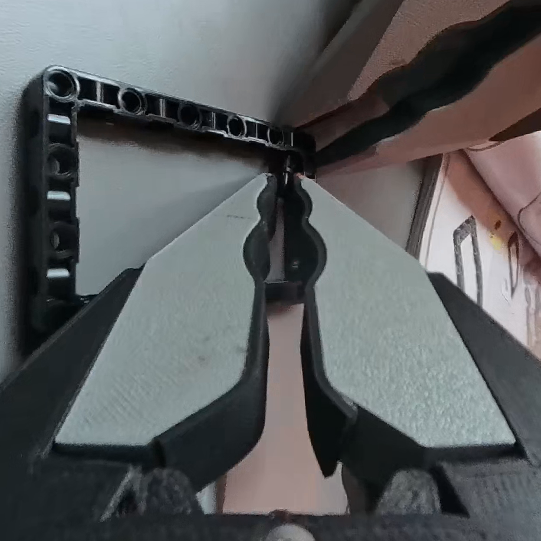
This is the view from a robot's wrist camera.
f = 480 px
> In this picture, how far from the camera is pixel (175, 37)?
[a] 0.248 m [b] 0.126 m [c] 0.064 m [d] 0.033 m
b
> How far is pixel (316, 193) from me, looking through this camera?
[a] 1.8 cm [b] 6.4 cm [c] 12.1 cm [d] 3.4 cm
c
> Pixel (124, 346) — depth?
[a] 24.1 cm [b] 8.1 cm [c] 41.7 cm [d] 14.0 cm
b
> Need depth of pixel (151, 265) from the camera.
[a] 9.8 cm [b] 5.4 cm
a
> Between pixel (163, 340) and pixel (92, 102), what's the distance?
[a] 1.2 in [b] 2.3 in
b
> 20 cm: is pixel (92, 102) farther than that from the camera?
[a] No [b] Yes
a
